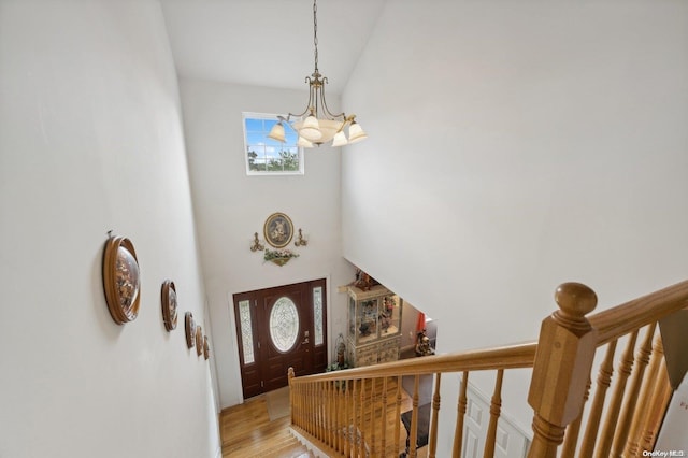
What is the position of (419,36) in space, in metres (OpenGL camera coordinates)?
(0.77, 1.96, -2.86)

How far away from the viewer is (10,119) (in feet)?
1.87

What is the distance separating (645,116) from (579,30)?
63cm

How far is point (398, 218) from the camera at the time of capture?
135 inches

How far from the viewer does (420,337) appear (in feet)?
20.1

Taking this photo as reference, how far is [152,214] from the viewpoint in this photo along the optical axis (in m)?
1.63

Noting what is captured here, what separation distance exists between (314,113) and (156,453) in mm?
2112

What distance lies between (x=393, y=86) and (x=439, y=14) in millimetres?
837

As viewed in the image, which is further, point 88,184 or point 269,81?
point 269,81

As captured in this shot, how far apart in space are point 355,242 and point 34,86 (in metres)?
4.11

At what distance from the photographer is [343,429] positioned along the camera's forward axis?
2.29m

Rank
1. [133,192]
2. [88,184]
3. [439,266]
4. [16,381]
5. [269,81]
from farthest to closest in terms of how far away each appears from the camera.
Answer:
1. [269,81]
2. [439,266]
3. [133,192]
4. [88,184]
5. [16,381]

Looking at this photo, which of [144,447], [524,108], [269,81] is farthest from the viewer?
[269,81]

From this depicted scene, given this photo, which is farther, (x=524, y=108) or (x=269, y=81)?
(x=269, y=81)

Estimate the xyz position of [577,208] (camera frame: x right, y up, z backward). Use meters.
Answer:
(1.44, 0.13, -1.73)

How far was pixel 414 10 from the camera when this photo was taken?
2.91 meters

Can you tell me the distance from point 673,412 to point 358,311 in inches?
180

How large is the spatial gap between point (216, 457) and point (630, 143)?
4639 millimetres

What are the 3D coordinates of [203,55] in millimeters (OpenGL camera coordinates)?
(-1724, 2134, -3469)

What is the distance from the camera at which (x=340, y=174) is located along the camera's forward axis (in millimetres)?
4891

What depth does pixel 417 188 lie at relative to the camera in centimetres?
306

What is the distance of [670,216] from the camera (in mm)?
1383

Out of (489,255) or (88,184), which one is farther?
(489,255)
